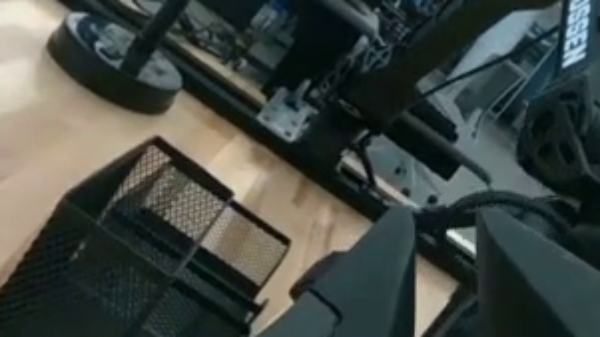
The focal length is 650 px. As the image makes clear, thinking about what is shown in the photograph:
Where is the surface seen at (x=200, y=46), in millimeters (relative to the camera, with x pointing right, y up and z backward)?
(-129, 162, -874)

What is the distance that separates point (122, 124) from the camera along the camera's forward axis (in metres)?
0.589

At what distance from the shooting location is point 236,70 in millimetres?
873

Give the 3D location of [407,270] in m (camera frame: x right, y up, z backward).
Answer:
(0.014, -0.013, -0.082)

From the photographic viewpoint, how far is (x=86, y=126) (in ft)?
1.787

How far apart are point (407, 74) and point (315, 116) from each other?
0.467ft

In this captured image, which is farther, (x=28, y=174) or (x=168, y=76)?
(x=168, y=76)

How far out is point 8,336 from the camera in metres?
0.288

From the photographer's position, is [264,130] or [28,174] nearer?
[28,174]

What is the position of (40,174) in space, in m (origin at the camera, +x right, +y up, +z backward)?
(-0.167, -0.003, -0.450)

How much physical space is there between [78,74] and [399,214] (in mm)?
550

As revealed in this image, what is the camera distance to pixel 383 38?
70.0cm

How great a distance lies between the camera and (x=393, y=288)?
0.076 metres

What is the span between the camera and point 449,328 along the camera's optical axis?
31.3cm

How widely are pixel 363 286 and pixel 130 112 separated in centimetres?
56.5

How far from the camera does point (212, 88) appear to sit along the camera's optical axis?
0.766 meters

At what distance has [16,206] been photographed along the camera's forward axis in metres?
0.405

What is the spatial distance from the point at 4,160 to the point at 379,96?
1.323 ft

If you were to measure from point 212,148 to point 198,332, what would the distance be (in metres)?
0.353
